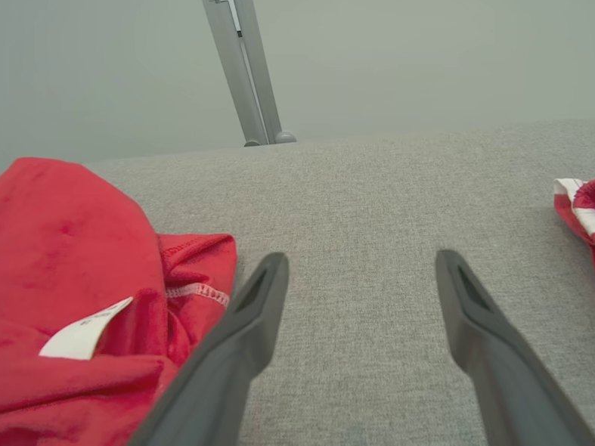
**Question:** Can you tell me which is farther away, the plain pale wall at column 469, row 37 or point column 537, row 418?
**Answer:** The plain pale wall at column 469, row 37

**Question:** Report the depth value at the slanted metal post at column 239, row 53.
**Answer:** 64 cm

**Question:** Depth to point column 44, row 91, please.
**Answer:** 72 cm

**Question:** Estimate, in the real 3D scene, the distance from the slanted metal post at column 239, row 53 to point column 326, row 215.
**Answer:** 48 cm

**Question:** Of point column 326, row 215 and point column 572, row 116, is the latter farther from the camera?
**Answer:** Yes

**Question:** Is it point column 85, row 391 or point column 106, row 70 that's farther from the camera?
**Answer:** Point column 106, row 70

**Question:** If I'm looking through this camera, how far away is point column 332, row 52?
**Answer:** 62 cm

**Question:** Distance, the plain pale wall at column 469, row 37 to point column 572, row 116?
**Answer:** 25 cm

